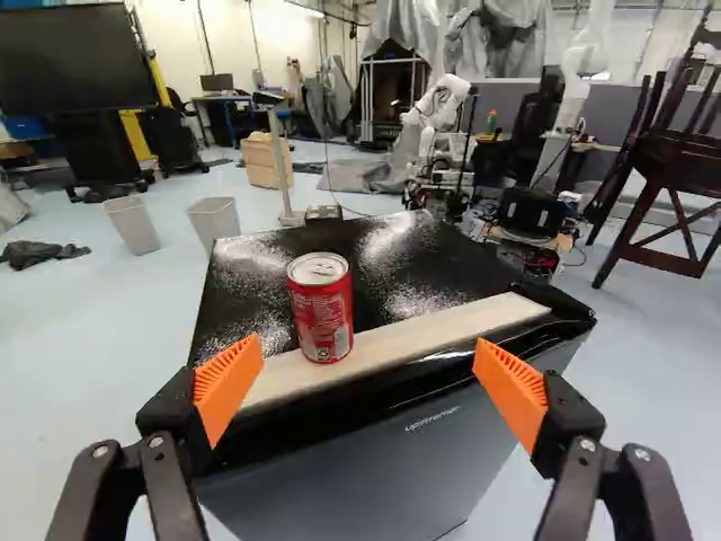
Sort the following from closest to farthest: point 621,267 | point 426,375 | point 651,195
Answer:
point 426,375 → point 651,195 → point 621,267

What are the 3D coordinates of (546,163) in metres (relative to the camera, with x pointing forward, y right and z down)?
(1.606, 1.052, -0.704)

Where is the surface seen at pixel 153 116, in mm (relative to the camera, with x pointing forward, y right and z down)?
(3690, -3025, -2294)

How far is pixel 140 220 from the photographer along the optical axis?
6.478 feet

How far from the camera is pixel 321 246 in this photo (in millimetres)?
517

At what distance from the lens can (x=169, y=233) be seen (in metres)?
2.411

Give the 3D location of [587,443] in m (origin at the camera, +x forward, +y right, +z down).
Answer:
(0.104, 0.085, 0.063)

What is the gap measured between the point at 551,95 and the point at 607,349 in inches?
69.81

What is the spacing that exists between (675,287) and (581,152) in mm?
1308

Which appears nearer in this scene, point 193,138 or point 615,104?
point 615,104

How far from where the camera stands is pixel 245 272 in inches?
17.87

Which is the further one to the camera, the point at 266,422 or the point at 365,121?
the point at 365,121

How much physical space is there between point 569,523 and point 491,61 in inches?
196.80

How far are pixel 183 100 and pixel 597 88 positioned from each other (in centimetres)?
715.7

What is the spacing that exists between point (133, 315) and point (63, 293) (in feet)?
2.145

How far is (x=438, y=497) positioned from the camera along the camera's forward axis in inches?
20.27

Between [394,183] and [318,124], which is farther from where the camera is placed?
[318,124]

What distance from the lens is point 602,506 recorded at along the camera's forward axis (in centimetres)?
81.0

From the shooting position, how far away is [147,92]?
2755 millimetres

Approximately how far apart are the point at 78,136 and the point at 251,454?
4.502 metres

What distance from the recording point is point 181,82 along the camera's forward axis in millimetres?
5501

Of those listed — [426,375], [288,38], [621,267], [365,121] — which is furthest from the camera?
[288,38]

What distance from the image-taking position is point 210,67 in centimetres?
575.8
